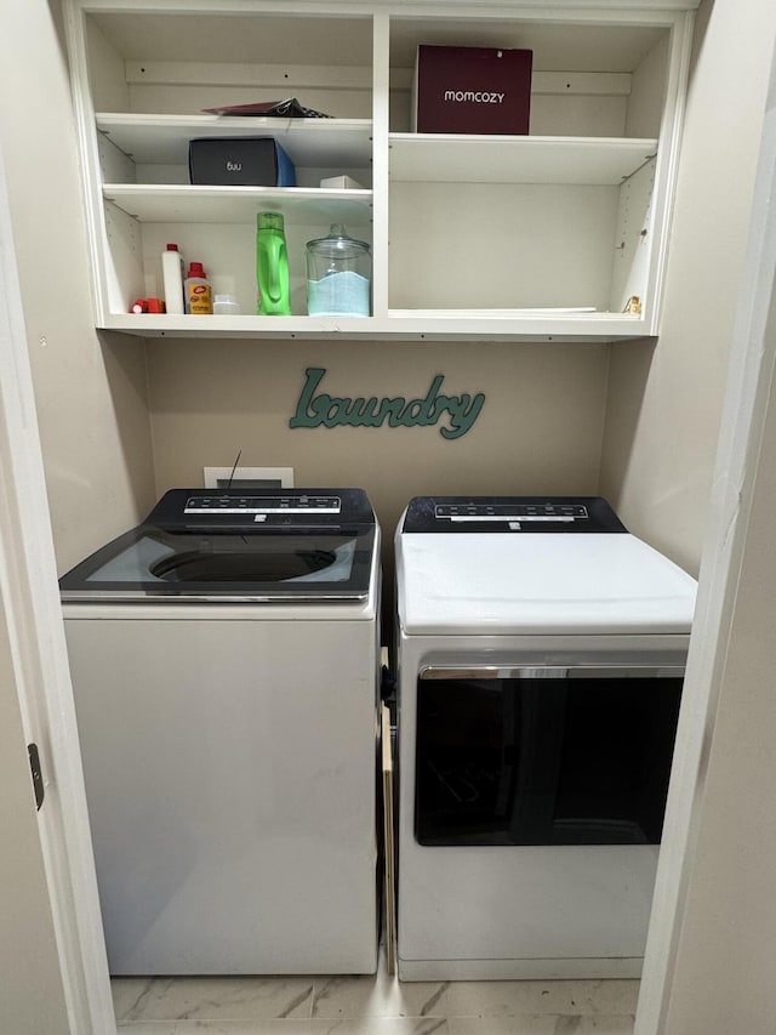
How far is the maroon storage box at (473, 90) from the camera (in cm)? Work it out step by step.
Opposite edges: (415, 91), (531, 91)
Real span ≈ 29.1 cm
Span in pixels = 531 - 415 = 116 px
Focal length ≈ 580 px
Depth = focal length * real span / span in pixels = 580 * 29.1 / 116 = 145.5 cm
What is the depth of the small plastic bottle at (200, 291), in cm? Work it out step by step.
Opposite edges: (196, 261), (199, 315)
Real span ≈ 15.0 cm
Span in pixels = sqrt((199 - 196)^2 + (315 - 261)^2) = 54 px
Depth = focal length * real span / span in pixels = 580 * 15.0 / 54 = 161.1 cm
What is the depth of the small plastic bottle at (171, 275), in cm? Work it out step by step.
Opposite edges: (171, 243), (174, 314)
Real span ≈ 20.0 cm
Span in pixels = sqrt((174 - 171)^2 + (314 - 243)^2) = 71 px
Depth = focal length * real span / span in pixels = 580 * 20.0 / 71 = 163.4 cm
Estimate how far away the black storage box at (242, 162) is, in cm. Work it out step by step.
Opposite edges: (188, 163), (293, 163)
Real span ≈ 26.6 cm
Span in pixels = 293 - 188 = 105 px
Depth = focal length * real span / span in pixels = 580 * 26.6 / 105 = 146.9 cm
